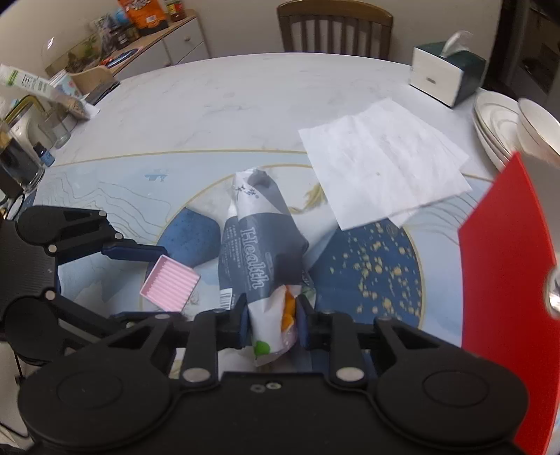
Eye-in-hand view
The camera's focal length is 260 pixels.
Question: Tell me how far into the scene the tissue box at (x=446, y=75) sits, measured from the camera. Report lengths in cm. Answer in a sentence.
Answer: Along the camera's viewing axis, the tissue box at (x=446, y=75) is 25.9 centimetres out.

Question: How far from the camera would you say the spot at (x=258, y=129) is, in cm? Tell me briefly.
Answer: The spot at (x=258, y=129) is at a depth of 30.4 centimetres.

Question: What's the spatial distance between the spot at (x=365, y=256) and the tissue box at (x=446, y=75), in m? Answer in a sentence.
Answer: The real-world distance between the spot at (x=365, y=256) and the tissue box at (x=446, y=75) is approximately 0.310 metres.

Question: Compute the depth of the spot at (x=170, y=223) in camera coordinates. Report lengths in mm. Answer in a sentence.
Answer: From the viewpoint of this photo, the spot at (x=170, y=223) is 252 millimetres away.

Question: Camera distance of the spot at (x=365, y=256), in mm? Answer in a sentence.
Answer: The distance from the camera to the spot at (x=365, y=256) is 207 millimetres.

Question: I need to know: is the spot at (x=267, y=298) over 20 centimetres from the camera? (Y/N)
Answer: N

